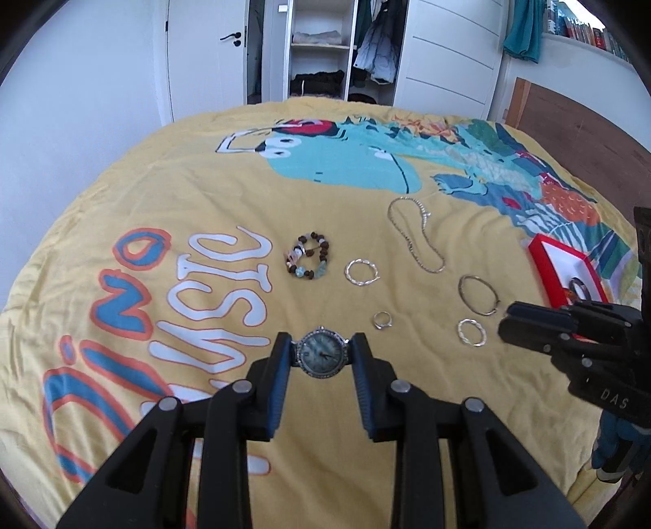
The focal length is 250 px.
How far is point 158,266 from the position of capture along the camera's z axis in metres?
0.263

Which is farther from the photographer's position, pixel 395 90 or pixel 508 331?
pixel 395 90

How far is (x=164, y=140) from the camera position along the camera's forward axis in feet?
2.037

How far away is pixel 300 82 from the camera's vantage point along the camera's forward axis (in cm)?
123.9

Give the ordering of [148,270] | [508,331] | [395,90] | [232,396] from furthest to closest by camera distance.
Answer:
[395,90], [148,270], [508,331], [232,396]

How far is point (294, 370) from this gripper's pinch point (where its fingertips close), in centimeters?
9.3

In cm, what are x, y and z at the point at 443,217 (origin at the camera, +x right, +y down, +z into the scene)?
(20.9, -9.7, 38.6)

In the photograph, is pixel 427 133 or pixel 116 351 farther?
pixel 427 133

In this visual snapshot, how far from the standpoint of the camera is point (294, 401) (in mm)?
185

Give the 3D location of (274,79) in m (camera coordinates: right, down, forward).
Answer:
(-0.295, -1.204, 1.176)

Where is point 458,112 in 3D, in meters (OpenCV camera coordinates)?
(0.913, -1.080, 1.228)

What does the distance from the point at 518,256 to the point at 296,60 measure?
72.99 inches

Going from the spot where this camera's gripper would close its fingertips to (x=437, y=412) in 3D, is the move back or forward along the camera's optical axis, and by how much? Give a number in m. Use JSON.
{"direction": "back", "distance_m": 0.063}

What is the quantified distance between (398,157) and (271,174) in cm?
31.8

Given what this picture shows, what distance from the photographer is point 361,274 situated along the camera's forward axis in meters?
0.294

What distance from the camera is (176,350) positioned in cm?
19.5

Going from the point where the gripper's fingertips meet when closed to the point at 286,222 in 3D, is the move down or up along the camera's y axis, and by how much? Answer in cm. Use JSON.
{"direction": "up", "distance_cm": 10.8}

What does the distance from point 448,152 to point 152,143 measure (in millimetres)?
976

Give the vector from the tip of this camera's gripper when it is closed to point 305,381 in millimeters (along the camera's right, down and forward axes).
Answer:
(-14, 56, 69)

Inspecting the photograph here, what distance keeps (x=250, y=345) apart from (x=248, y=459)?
0.103 meters

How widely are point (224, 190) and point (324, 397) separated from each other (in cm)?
35.1

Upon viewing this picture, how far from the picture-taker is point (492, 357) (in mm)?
223

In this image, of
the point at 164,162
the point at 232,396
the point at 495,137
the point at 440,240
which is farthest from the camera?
the point at 495,137

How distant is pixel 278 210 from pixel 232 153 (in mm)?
267

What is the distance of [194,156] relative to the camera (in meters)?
0.488

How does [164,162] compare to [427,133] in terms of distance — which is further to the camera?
[427,133]

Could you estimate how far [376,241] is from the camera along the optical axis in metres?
0.331
